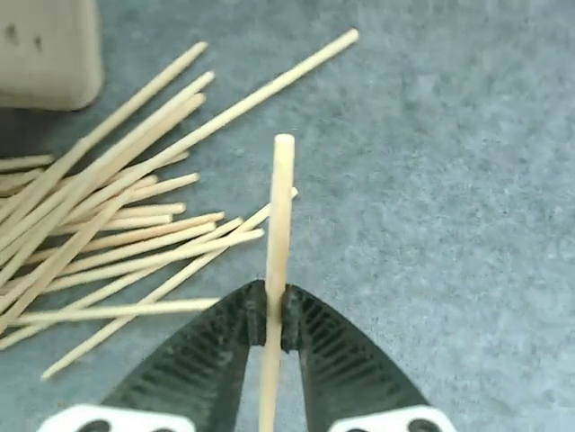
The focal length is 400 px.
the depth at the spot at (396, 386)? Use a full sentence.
In this image, the depth of the spot at (396, 386) is roughly 3.4 in.
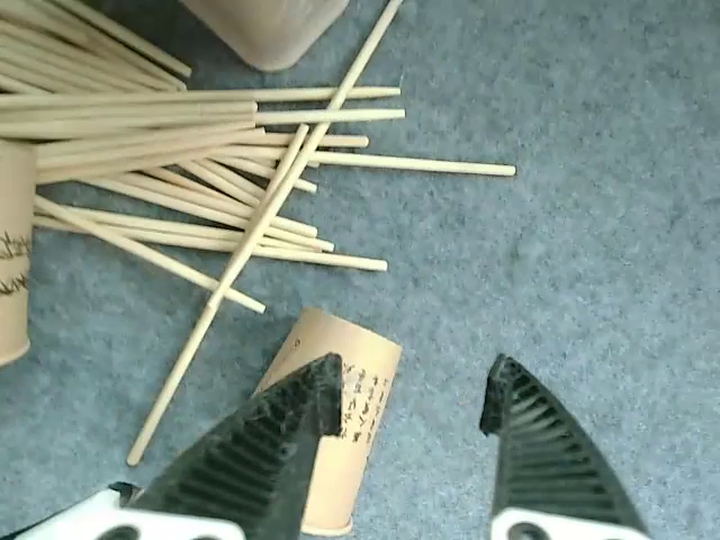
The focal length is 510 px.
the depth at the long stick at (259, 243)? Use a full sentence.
In this image, the depth of the long stick at (259, 243) is roughly 10.1 in.
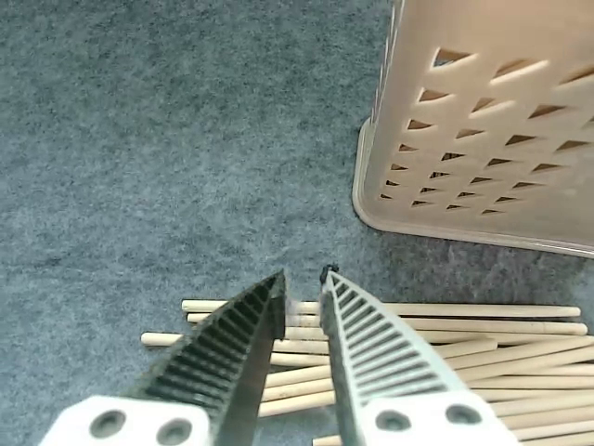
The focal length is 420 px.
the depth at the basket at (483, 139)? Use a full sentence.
In this image, the depth of the basket at (483, 139) is roughly 5.3 in.
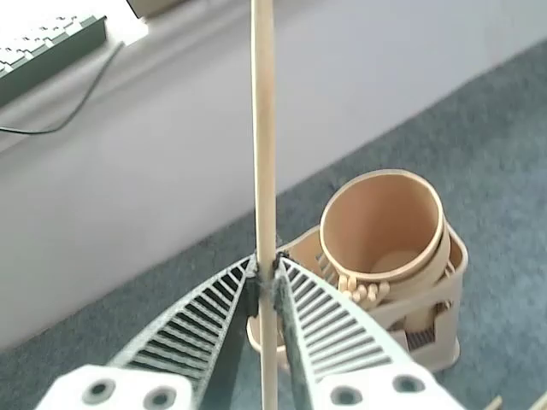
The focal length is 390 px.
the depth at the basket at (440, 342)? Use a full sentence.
In this image, the depth of the basket at (440, 342) is roughly 12.1 in.
